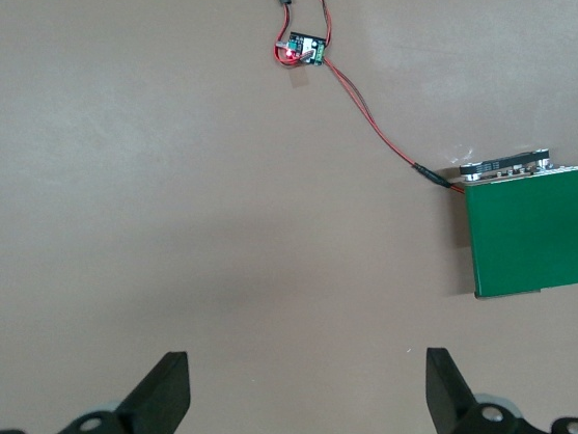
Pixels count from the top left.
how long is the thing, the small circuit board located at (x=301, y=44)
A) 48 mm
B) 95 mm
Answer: A) 48 mm
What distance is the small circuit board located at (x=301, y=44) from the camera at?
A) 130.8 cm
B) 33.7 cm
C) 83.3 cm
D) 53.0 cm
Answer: D) 53.0 cm
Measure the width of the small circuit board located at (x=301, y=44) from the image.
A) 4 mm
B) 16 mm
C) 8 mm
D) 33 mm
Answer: D) 33 mm
